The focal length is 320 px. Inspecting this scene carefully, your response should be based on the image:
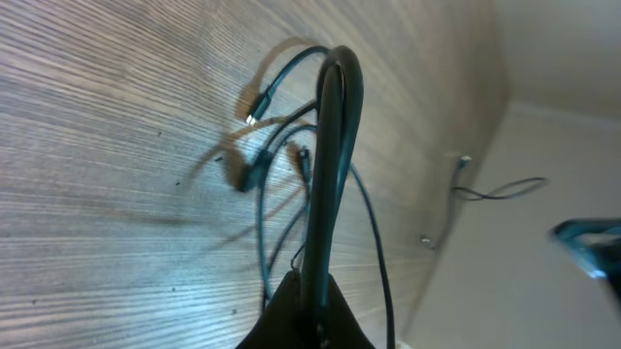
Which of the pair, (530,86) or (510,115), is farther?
(510,115)

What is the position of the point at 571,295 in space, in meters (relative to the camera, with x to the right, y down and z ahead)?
(0.627, 0.289, 0.751)

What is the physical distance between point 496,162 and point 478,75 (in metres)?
0.369

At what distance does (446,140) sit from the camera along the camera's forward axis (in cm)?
62.5

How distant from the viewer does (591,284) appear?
736 mm

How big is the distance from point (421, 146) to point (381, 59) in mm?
222

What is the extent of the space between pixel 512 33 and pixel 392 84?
400mm

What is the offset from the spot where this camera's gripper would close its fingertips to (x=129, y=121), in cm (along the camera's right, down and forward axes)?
(-11.1, -6.7, 9.7)

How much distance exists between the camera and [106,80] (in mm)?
176

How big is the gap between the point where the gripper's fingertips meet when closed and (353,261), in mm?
422

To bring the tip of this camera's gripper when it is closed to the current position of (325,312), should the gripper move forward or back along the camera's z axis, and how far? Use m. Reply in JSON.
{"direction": "back", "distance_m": 0.028}

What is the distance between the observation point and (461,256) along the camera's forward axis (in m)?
0.905

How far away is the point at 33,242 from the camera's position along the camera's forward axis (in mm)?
177

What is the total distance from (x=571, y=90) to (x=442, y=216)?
0.416 m

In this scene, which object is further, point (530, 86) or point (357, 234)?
point (530, 86)

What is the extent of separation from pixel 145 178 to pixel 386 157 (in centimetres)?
33.6

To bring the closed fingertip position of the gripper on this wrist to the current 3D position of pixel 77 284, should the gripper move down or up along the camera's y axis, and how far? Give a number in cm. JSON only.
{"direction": "down", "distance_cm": 3.7}

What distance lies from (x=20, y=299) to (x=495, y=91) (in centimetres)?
89.0

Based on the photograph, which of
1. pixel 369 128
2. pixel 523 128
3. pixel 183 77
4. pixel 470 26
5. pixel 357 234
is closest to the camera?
pixel 183 77

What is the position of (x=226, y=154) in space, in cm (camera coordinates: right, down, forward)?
(-6.8, -1.7, 25.3)

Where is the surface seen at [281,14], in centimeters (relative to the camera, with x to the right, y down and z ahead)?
(-2.3, -12.7, 24.6)

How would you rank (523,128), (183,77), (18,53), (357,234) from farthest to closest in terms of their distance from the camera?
(523,128), (357,234), (183,77), (18,53)

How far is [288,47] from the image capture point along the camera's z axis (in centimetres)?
26.2

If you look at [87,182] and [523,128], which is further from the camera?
[523,128]

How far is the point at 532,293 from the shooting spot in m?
0.794

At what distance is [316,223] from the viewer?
0.077 m

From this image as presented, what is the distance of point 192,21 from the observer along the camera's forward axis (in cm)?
20.0
